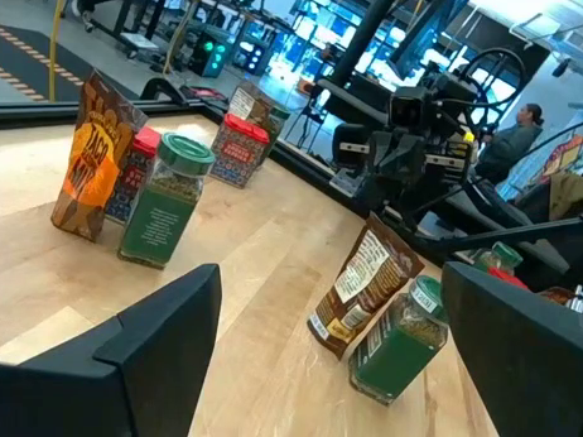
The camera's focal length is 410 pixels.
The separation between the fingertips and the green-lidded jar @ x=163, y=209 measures 9.2 inches.
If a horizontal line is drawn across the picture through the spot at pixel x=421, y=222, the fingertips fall below it.
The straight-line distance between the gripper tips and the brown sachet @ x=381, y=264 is 9.6 inches.
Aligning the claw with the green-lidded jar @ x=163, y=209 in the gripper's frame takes 4.2 inches to the left and 1.9 inches down.
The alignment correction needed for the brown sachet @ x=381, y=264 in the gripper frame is 2.6 inches to the right and 4.0 inches down.
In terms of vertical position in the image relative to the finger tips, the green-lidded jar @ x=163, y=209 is further up.
